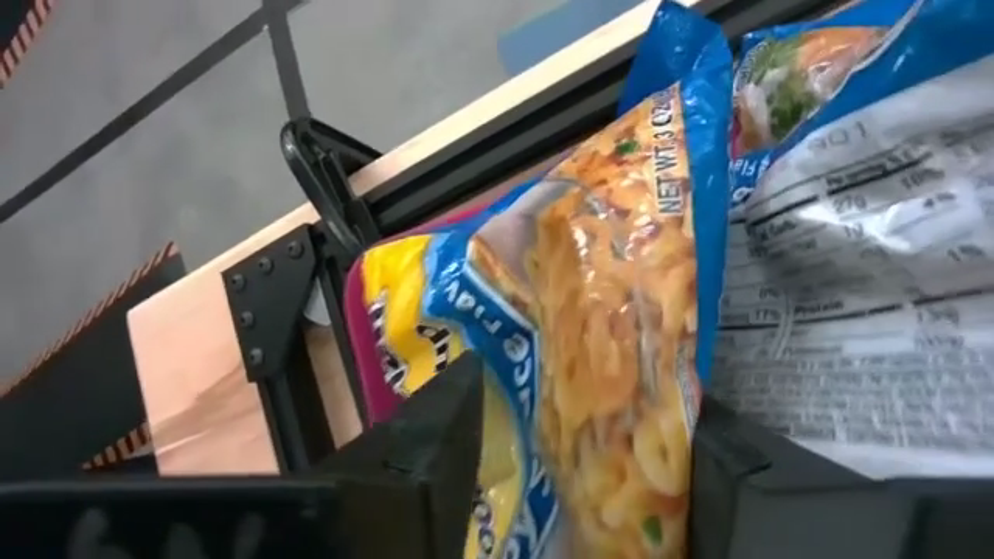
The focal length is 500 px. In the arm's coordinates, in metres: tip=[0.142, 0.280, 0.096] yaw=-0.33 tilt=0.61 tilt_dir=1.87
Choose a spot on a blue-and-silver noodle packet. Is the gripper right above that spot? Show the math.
Blue-and-silver noodle packet: at (604, 311)
Spot straight below the gripper: (547, 372)
Gap right in the image ≈ 0.019 m
Gap up in the image ≈ 0.010 m
Image right, in the arm's axes = (cos(yaw), sin(yaw)) = (cos(-0.33), sin(-0.33)) = (0.946, -0.324)
Image up, in the arm's axes = (-sin(yaw), cos(yaw)) = (0.324, 0.946)
Move = gap right × image right + gap up × image up = 0.019 × (0.946, -0.324) + 0.010 × (0.324, 0.946) = (0.021, 0.003) m
Goal = tip + move = (0.142, 0.280) + (0.021, 0.003) = (0.163, 0.283) m
Distance to move = √(0.021² + 0.003²) = 0.021 m
Lined up (within 0.02 m)? 0.021 ≥ 0.02, so no
